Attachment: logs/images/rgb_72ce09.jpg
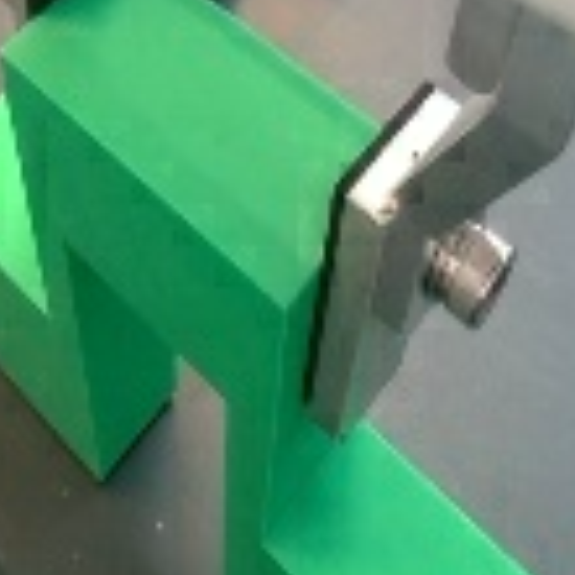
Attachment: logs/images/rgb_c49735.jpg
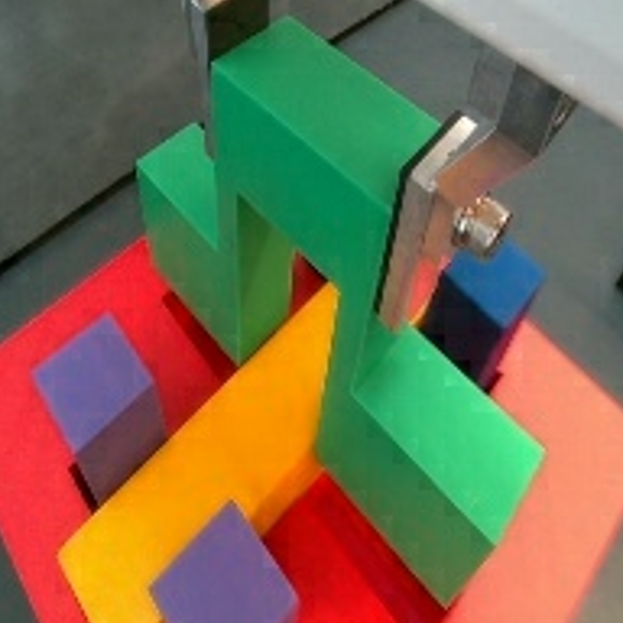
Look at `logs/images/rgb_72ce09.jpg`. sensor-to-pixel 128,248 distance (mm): 141
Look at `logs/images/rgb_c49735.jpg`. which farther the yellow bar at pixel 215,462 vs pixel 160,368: pixel 160,368
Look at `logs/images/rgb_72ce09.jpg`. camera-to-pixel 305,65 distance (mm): 291
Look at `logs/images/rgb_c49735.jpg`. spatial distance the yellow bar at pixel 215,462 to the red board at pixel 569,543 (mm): 144
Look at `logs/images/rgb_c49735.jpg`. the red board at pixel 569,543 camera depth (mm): 210
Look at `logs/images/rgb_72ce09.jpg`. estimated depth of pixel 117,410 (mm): 203
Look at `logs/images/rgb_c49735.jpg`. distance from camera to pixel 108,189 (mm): 359
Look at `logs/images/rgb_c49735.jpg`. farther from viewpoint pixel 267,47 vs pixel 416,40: pixel 416,40
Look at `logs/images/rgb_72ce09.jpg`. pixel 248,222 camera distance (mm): 125
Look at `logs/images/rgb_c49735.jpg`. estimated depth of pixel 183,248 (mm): 204
